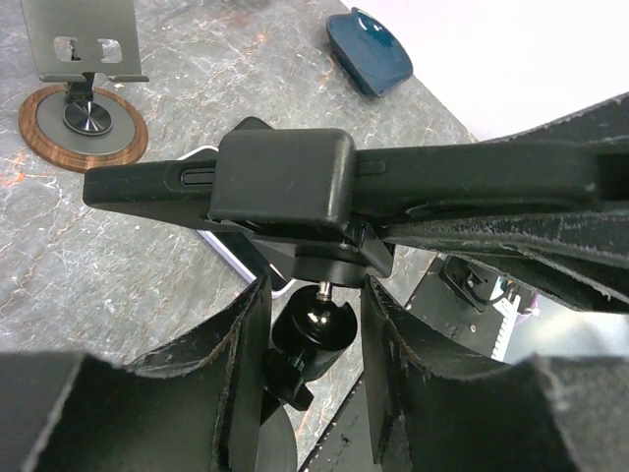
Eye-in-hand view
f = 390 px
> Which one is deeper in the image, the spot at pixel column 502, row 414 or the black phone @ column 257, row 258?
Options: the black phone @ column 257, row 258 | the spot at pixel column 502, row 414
the black phone @ column 257, row 258
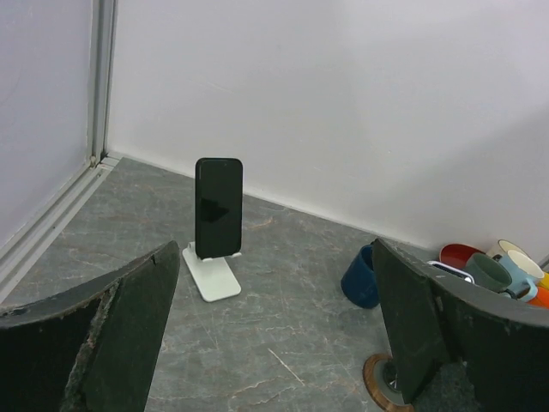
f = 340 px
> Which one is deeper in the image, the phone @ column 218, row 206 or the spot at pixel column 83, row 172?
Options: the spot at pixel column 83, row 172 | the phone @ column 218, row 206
the spot at pixel column 83, row 172
